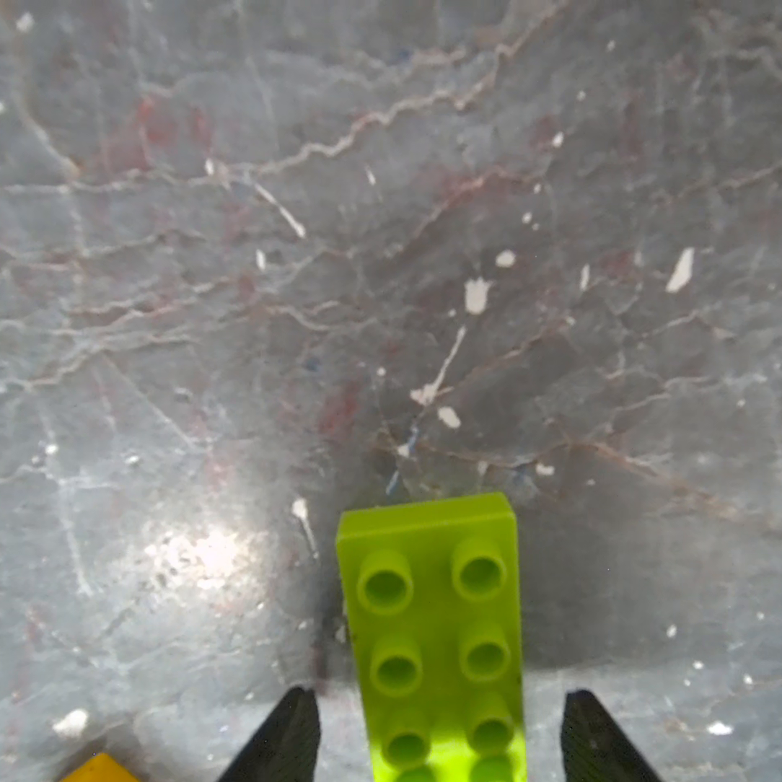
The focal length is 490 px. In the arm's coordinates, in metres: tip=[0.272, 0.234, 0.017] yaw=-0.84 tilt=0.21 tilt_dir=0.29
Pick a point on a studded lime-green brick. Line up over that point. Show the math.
Studded lime-green brick: pixel (433, 601)
Spot straight below the gripper: (452, 711)
Error right in the picture ≈ -0.004 m
Error up in the picture ≈ 0.026 m
Picture right, in the arm's axes = (cos(yaw), sin(yaw)) = (cos(-0.84), sin(-0.84)) = (0.667, -0.745)
Picture up, in the arm's axes = (-sin(yaw), cos(yaw)) = (0.745, 0.667)
Move = error right * picture right + error up * picture up = -0.004 * (0.667, -0.745) + 0.026 * (0.745, 0.667) = (0.017, 0.020) m
New position = tip + move = (0.272, 0.234) + (0.017, 0.020) = (0.289, 0.254) m
Distance to move = sqrt(0.017^2 + 0.020^2) = 0.026 m
Lined up before the move (within 0.02 m)? 0.026 >= 0.02, so no
